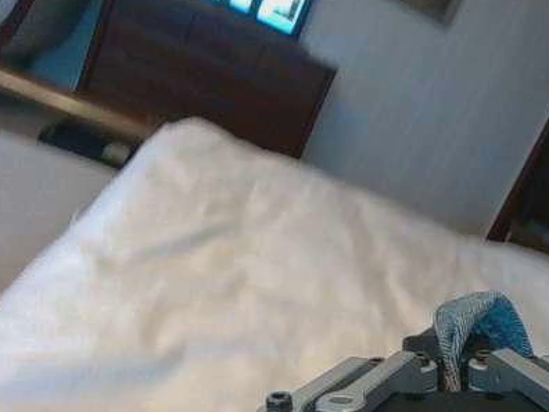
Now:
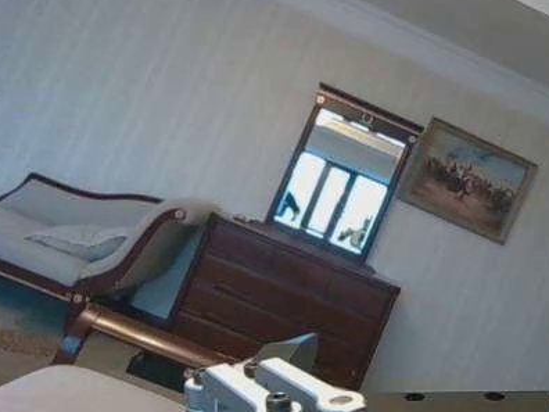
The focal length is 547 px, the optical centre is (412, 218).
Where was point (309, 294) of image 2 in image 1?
[238, 70]
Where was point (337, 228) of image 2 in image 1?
[264, 1]
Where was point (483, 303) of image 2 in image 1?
[422, 89]
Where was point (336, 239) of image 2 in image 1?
[263, 13]
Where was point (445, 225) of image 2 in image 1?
[386, 1]
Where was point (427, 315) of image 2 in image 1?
[364, 100]
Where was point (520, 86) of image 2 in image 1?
out of view
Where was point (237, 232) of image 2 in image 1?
out of view
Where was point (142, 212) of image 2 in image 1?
out of view
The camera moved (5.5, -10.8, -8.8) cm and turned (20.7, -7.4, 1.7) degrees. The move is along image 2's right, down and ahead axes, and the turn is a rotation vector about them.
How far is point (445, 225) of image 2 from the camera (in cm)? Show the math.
Match in image 1: (386, 1)
Lens distortion: small
Without the rotation = (386, 1) rotated by (-20.7, 7.4, -1.7) degrees = (454, 209)
Disparity in y = 209 - 225 = -16 px
Pixels from centre = 209 - 218 = -9 px
Depth = (focal length * move down - pixels from centre * move ahead) / disparity = (547 * (-10.8) - (-9) * (-8.8)) / (-16) = (-5907.6 - 79.2) / (-16) = -5986.8 / (-16) = 374.2 cm
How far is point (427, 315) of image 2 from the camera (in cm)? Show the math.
Match in image 1: (364, 100)
Lens distortion: small
Without the rotation = (364, 100) rotated by (-20.7, 7.4, -1.7) degrees = (435, 301)
Disparity in y = 301 - 315 = -14 px
Pixels from centre = 301 - 218 = 83 px
Depth = (focal length * move down - pixels from centre * move ahead) / disparity = (547 * (-10.8) - 83 * (-8.8)) / (-14) = (-5907.6 - (-730.4)) / (-14) = -5177.2 / (-14) = 369.8 cm
